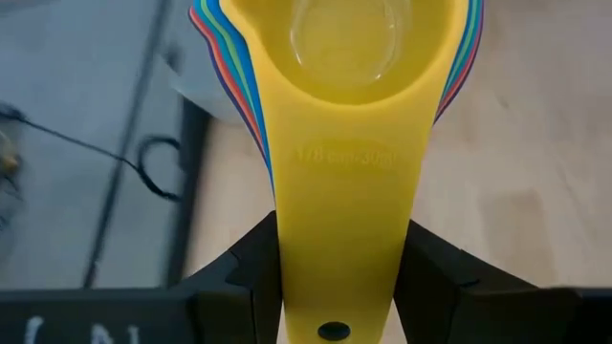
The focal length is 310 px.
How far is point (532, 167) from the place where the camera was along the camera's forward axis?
26.8cm

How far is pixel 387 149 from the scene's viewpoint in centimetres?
6.8

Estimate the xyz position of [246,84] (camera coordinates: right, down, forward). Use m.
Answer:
(-0.015, -0.021, 0.073)

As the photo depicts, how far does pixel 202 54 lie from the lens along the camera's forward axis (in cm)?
34.2

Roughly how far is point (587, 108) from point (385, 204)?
310mm

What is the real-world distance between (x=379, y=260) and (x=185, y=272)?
305mm

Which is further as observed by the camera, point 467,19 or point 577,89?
point 577,89

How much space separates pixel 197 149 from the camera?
37.5 cm

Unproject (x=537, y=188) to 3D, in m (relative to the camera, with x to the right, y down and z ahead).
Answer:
(0.196, 0.012, 0.262)

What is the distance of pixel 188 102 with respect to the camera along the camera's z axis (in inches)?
15.82

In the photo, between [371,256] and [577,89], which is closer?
[371,256]

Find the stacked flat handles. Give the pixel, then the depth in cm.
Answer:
(337, 258), 7.9 cm

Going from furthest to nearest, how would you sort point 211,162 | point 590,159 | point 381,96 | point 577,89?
point 211,162 > point 577,89 > point 590,159 > point 381,96

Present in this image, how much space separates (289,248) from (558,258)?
0.263 m

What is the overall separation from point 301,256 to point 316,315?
21 mm

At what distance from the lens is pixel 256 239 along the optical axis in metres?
0.081

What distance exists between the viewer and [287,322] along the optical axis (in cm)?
8.8

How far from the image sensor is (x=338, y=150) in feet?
0.220
